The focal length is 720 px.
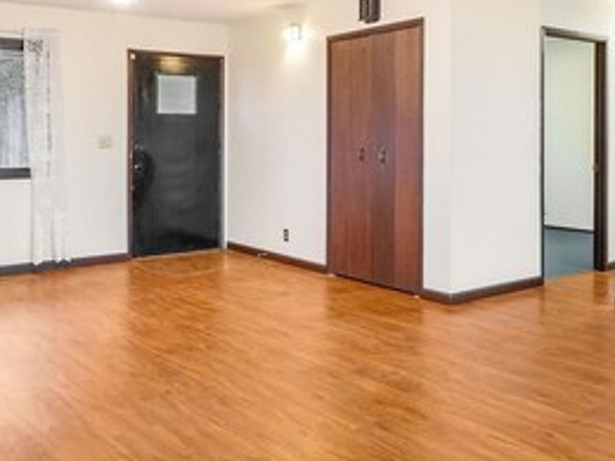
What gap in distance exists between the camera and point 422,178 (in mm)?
5426

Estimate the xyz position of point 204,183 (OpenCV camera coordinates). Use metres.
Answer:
(-1.06, -0.55, 8.18)

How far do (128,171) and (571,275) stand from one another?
14.6ft

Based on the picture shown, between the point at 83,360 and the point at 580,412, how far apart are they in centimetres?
273

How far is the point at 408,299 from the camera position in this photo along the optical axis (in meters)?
5.56

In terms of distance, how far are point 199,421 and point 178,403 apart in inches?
11.0

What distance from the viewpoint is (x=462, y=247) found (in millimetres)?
5286

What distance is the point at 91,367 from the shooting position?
4.33m

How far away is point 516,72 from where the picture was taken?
17.8 ft

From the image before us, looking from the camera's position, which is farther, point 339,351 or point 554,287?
point 554,287

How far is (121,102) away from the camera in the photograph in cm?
759

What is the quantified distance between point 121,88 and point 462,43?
3.85 metres

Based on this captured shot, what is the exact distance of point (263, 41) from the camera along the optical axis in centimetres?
744

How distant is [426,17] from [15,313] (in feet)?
11.9

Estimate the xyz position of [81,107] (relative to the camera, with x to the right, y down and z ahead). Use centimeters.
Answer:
(-211, -123, 741)

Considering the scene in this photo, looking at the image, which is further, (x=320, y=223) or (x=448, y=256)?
(x=320, y=223)

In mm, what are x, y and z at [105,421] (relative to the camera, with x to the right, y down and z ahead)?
(-836, 805, 3526)

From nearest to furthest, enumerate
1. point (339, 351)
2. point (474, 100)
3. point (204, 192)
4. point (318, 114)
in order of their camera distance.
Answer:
1. point (339, 351)
2. point (474, 100)
3. point (318, 114)
4. point (204, 192)

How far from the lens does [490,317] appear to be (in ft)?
16.0

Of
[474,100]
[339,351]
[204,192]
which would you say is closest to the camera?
[339,351]

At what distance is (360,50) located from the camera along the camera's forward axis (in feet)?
19.7

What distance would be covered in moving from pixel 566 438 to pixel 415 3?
351 centimetres

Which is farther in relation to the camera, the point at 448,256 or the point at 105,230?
the point at 105,230
